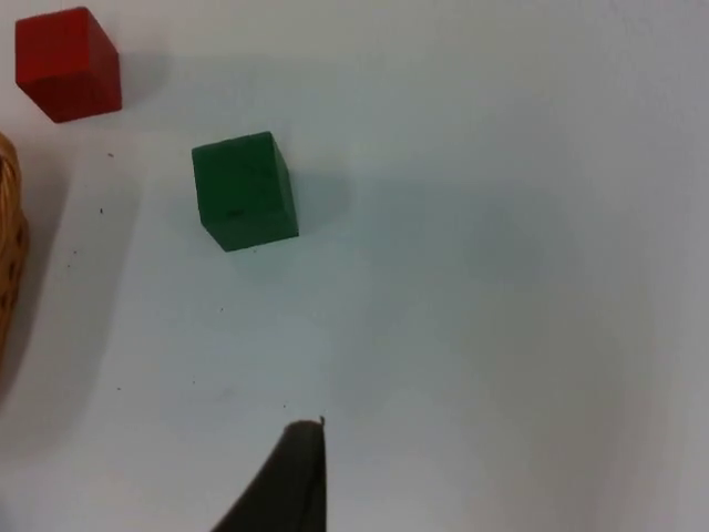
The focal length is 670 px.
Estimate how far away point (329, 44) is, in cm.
47.1
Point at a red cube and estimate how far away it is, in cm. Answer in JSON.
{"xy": [68, 67], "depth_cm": 42.6}
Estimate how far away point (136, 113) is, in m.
0.47
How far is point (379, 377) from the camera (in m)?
0.40
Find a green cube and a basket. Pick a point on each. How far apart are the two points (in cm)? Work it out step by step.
Green cube: pixel (245, 194), depth ≈ 38.5 cm
Basket: pixel (18, 224), depth ≈ 41.7 cm
Offset across the image ≈ 14.4 cm
Depth offset = 41.7 − 38.5 = 3.2 cm
Distance = √(offset across the image² + depth offset²) = √(14.4² + 3.2²) = 14.8 cm
